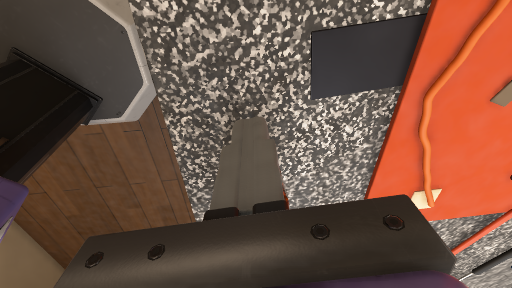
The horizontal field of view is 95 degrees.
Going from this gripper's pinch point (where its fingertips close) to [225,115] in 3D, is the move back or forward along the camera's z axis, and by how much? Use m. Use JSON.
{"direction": "forward", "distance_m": 0.144}

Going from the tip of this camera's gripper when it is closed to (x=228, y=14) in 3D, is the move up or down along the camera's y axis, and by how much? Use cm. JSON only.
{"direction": "up", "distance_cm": 12.3}

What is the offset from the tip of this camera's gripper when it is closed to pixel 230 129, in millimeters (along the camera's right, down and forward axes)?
(-32, -14, 156)

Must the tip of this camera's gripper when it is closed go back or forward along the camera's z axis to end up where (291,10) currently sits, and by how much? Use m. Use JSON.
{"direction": "forward", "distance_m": 0.082}

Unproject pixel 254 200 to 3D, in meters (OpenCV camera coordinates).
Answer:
(-0.001, 0.020, 0.085)

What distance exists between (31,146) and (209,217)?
2.193 ft

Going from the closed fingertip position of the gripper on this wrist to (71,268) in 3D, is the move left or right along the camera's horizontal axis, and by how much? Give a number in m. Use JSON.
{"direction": "left", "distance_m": 0.047}

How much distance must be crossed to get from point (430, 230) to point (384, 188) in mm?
387

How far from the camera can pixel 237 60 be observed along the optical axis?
0.259 m

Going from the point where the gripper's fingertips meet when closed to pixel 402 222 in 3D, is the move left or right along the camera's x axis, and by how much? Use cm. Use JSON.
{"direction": "right", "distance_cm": 3.7}

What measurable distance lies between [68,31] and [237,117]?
26.50 inches

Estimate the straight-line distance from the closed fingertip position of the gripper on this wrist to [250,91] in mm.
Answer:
141

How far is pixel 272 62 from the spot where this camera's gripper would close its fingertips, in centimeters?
14.2

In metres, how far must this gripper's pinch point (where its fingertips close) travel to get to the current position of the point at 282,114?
0.159

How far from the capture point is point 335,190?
40.2 cm

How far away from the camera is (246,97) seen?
0.286 meters

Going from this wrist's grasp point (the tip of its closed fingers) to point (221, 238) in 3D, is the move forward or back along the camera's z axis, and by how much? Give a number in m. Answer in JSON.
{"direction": "back", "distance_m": 0.091}

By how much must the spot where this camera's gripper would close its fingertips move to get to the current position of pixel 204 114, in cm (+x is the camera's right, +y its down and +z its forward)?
(-6.2, -3.2, 14.0)

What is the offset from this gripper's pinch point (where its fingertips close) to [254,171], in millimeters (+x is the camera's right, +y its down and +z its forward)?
(1, 16, -54)

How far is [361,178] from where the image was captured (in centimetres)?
39.2
